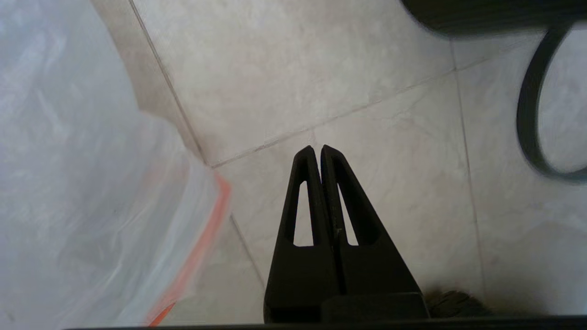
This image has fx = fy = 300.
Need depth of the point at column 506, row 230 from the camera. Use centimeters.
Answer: 45.5 cm
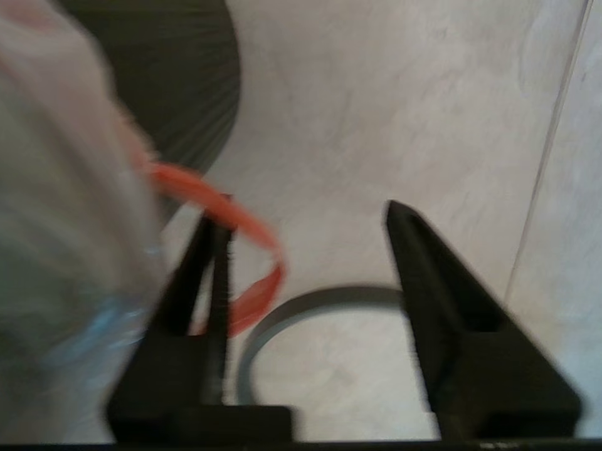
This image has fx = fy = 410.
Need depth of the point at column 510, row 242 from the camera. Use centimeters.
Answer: 27.3 cm
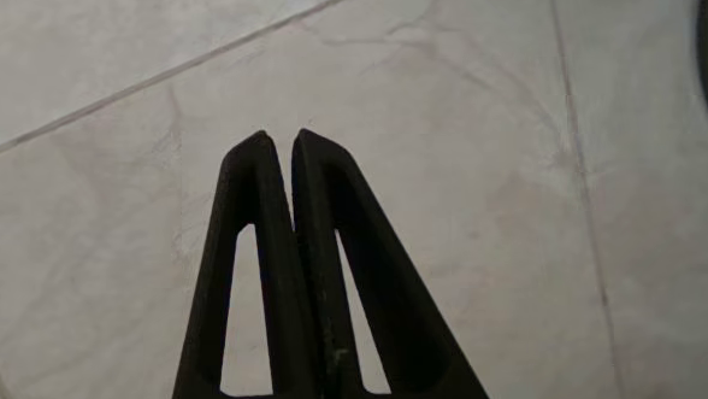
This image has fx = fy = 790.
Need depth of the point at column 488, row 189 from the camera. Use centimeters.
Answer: 42.0 cm
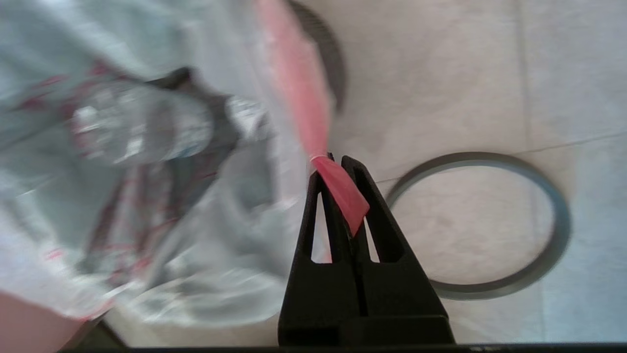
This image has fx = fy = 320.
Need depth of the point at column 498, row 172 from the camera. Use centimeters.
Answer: 39.9 cm
